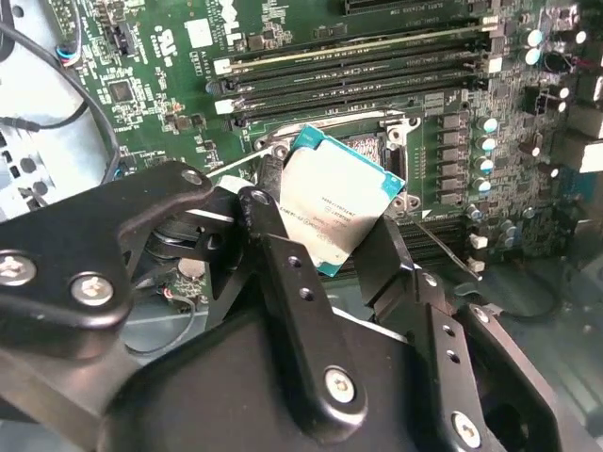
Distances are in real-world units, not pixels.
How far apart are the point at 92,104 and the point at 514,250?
0.993 ft

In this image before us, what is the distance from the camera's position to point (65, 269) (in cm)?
6.2

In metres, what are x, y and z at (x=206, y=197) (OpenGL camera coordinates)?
(-0.026, 0.007, -0.103)

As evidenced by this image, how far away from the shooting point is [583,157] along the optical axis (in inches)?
8.46

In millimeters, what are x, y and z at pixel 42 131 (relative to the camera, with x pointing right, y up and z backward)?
(-166, 60, -238)

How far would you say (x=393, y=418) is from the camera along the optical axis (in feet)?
0.23

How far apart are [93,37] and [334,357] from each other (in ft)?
0.73

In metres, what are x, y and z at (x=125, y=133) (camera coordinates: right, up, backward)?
(-0.108, 0.056, -0.229)

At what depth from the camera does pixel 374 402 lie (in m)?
0.07

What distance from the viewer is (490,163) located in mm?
236

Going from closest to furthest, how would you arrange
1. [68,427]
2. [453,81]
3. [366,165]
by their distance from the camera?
[68,427] → [366,165] → [453,81]

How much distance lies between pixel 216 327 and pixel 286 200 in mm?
75

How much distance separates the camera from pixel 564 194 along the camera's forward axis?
0.843 feet

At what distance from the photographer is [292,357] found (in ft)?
0.21

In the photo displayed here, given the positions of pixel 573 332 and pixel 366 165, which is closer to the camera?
pixel 366 165

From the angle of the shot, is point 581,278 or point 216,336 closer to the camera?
point 216,336

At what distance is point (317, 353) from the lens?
0.215ft

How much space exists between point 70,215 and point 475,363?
108 millimetres

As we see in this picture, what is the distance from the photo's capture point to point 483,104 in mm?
227

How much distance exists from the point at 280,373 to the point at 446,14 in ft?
0.70

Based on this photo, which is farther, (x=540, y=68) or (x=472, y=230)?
(x=472, y=230)

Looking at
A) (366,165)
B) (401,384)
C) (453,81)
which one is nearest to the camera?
(401,384)
